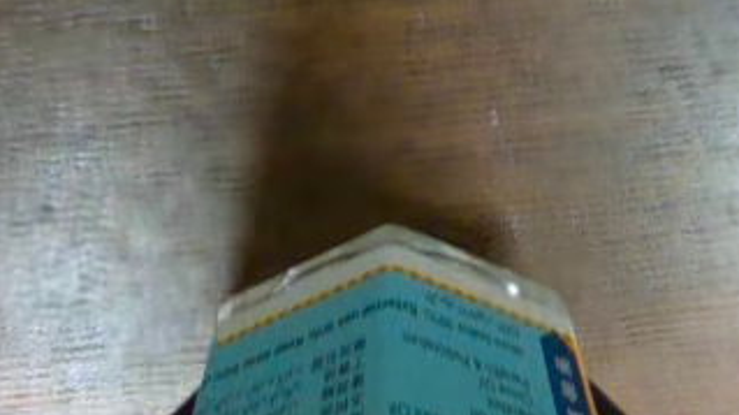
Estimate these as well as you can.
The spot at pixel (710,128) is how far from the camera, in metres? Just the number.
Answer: 0.082
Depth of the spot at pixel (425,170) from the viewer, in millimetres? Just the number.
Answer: 86
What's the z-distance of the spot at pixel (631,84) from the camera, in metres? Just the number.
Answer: 0.079
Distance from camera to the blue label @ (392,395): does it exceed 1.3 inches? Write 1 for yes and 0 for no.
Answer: 1
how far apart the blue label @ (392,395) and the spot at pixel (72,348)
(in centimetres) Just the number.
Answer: 5.5
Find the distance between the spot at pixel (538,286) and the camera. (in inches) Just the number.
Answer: 3.5
